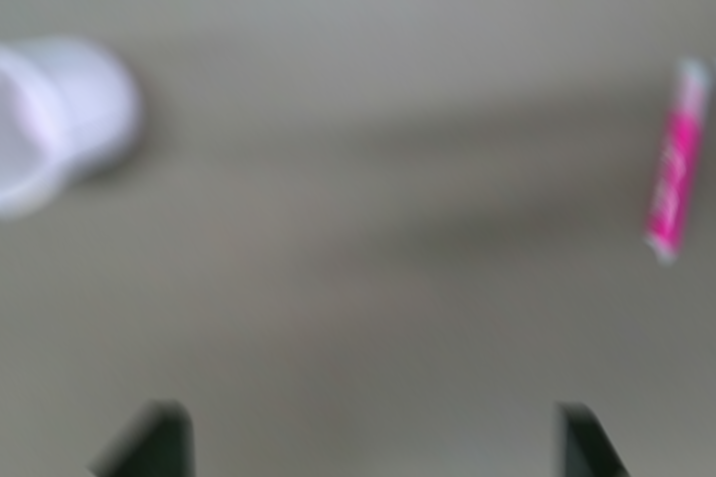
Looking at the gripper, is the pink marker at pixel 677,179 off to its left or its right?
right
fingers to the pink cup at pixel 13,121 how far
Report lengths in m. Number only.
0.385
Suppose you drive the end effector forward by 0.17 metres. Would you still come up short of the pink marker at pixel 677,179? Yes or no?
Yes.
